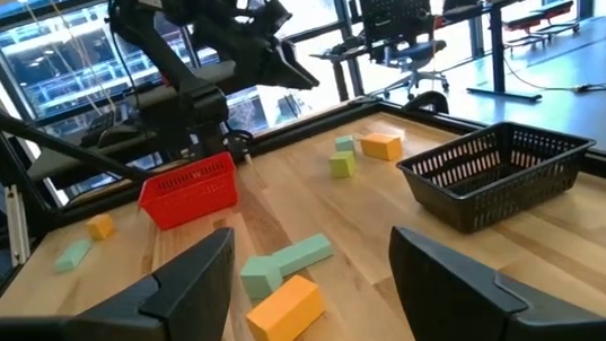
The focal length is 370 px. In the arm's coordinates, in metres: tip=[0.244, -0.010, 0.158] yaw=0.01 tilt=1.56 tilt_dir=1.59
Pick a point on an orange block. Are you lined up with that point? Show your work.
Orange block: at (286, 309)
Spot straight below the gripper: below the picture
Gap right in the picture ~ -0.051 m
Gap up in the picture ~ 0.146 m
Picture right, in the arm's axes = (cos(yaw), sin(yaw)) = (cos(0.01), sin(0.01)) = (1.000, 0.010)
Picture up, in the arm's axes = (-sin(yaw), cos(yaw)) = (-0.010, 1.000)
Move = gap right * picture right + gap up * picture up = -0.051 * (1.000, 0.010) + 0.146 * (-0.010, 1.000) = (-0.052, 0.145) m
Goal = tip + move = (0.244, -0.010) + (-0.052, 0.145) = (0.192, 0.135) m
Length of the move = sqrt((-0.052)**2 + 0.145**2) = 0.154 m
Lined up (within 0.02 m)? 0.154 >= 0.02, so no
